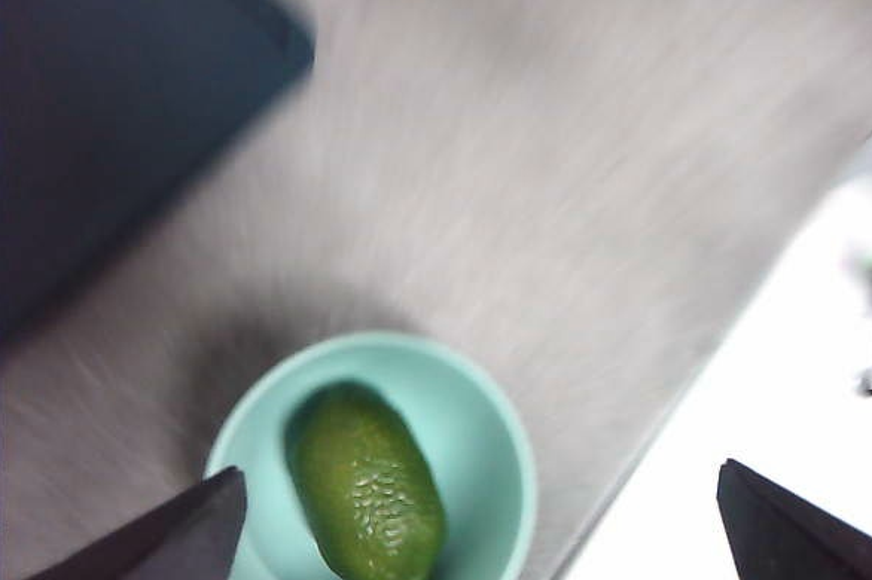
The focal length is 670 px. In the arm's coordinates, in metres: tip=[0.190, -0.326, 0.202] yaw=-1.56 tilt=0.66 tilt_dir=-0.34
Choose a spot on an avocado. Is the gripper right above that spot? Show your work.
Avocado: at (366, 488)
Where the gripper would land: (391, 489)
Offset right in the picture ≈ -0.009 m
Offset up in the picture ≈ 0.000 m
Picture right, in the arm's axes = (cos(yaw), sin(yaw)) = (cos(-1.56), sin(-1.56)) = (0.011, -1.000)
Picture up, in the arm's axes = (-sin(yaw), cos(yaw)) = (1.000, 0.011)
Move = offset right * picture right + offset up * picture up = -0.009 * (0.011, -1.000) + 0.000 * (1.000, 0.011) = (0.000, 0.009) m
Goal = tip + move = (0.190, -0.326) + (0.000, 0.009) = (0.190, -0.317) m
Length of the move = sqrt(0.000^2 + 0.009^2) = 0.009 m
Lined up (within 0.02 m)? 0.009 < 0.02, so yes
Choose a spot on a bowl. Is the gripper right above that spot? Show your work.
Bowl: at (488, 454)
Where the gripper would land: (391, 489)
Offset right in the picture ≈ 0.040 m
Offset up in the picture ≈ 0.014 m
Picture right, in the arm's axes = (cos(yaw), sin(yaw)) = (cos(-1.56), sin(-1.56)) = (0.011, -1.000)
Picture up, in the arm's axes = (-sin(yaw), cos(yaw)) = (1.000, 0.011)
Move = offset right * picture right + offset up * picture up = 0.040 * (0.011, -1.000) + 0.014 * (1.000, 0.011) = (0.014, -0.040) m
Goal = tip + move = (0.190, -0.326) + (0.014, -0.040) = (0.204, -0.366) m
Length of the move = sqrt(0.014^2 + (-0.040)^2) = 0.042 m
Lined up (within 0.02 m)? 0.042 >= 0.02, so no
